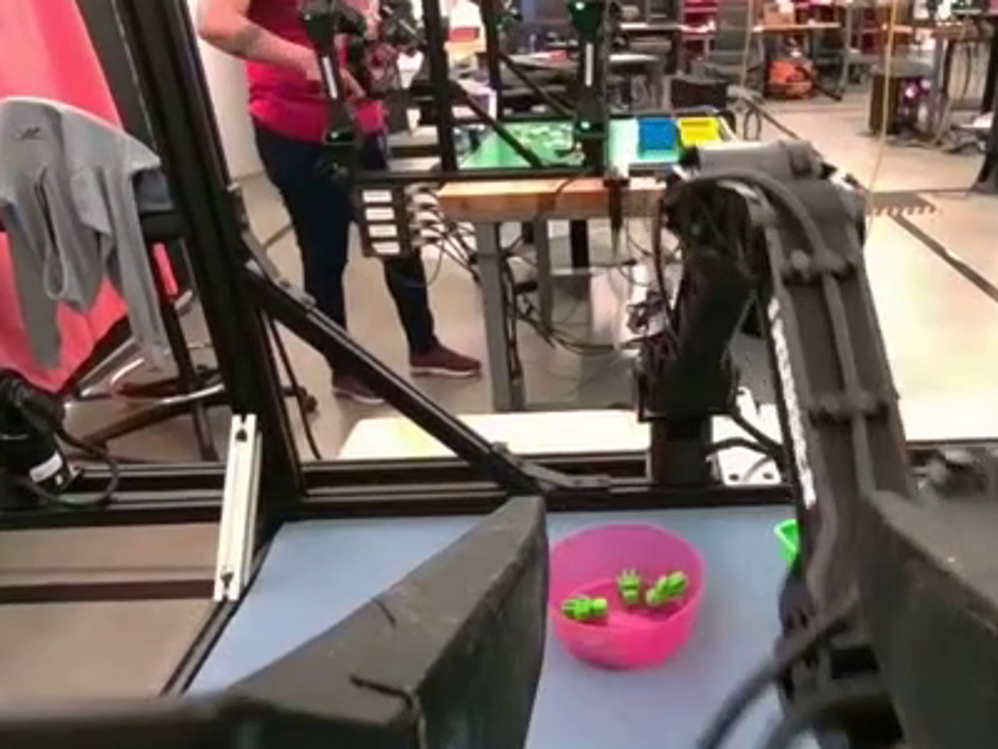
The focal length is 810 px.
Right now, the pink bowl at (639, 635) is 0.44 m from the gripper tips.
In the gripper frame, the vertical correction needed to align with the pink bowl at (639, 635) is 0.27 m down.
